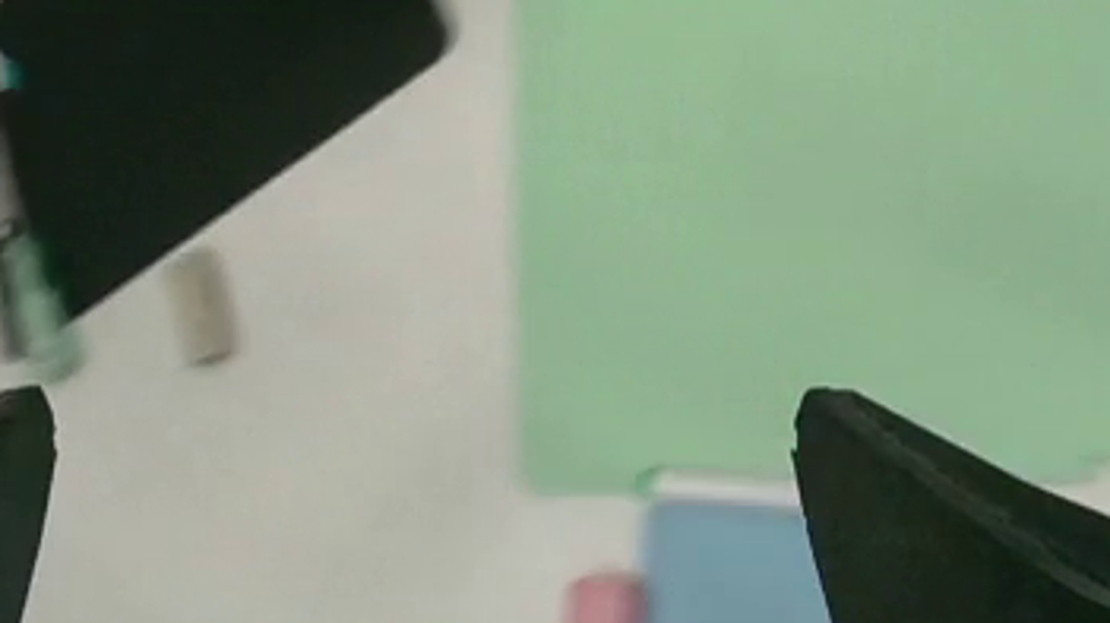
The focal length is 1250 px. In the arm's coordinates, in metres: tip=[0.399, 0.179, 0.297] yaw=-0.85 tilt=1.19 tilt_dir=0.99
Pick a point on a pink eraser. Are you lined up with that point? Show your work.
Pink eraser: at (605, 602)
Going straight down, the gripper lands at: (969, 502)
Gap right in the image ≈ -0.126 m
Gap up in the image ≈ -0.032 m
Image right, in the arm's axes = (cos(yaw), sin(yaw)) = (cos(-0.85), sin(-0.85)) = (0.660, -0.751)
Image up, in the arm's axes = (-sin(yaw), cos(yaw)) = (0.751, 0.660)
Move = gap right × image right + gap up × image up = -0.126 × (0.660, -0.751) + (-0.032) × (0.751, 0.660) = (-0.107, 0.074) m
Goal = tip + move = (0.399, 0.179) + (-0.107, 0.074) = (0.292, 0.253) m
Distance to move = √((-0.107)² + 0.074²) = 0.130 m
Lined up (within 0.02 m)? 0.130 ≥ 0.02, so no
